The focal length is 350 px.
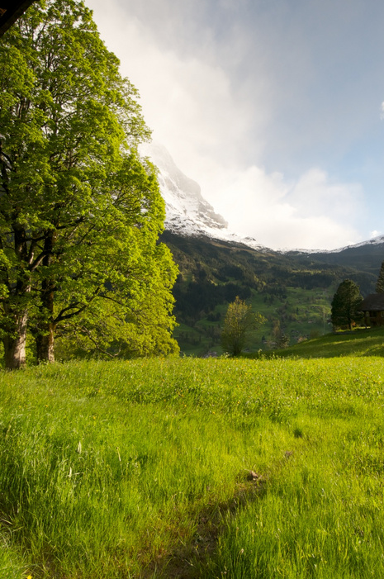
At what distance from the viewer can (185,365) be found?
13.7 m

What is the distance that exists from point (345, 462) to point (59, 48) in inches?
628

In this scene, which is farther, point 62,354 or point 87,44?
point 62,354

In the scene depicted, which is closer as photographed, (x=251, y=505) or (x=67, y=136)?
(x=251, y=505)

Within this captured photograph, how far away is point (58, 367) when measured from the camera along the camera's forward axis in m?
12.7

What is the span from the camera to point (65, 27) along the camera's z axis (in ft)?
43.1

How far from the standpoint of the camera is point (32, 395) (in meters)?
8.19

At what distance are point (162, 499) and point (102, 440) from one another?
4.68 ft

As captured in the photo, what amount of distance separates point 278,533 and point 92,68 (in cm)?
1582

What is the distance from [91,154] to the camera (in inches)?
534

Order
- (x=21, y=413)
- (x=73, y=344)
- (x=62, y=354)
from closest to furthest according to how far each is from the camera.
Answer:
(x=21, y=413) < (x=73, y=344) < (x=62, y=354)

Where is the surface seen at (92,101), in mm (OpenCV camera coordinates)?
(-3749, -7174, 12592)

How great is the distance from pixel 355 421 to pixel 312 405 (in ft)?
4.32

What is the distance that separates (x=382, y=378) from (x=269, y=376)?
431 centimetres

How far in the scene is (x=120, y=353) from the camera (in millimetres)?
27558

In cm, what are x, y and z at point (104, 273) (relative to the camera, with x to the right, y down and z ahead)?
(-355, -79, 1476)

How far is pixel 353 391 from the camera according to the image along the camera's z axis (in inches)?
399

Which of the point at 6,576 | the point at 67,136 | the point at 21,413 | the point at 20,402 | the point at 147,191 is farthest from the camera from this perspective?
the point at 147,191

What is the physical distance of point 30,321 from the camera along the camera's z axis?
52.1 ft

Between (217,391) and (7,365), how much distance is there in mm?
9634

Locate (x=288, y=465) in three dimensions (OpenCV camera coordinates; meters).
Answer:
(1.40, 2.43, 5.24)

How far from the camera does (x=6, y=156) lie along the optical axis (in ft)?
42.2

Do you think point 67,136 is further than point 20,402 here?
Yes
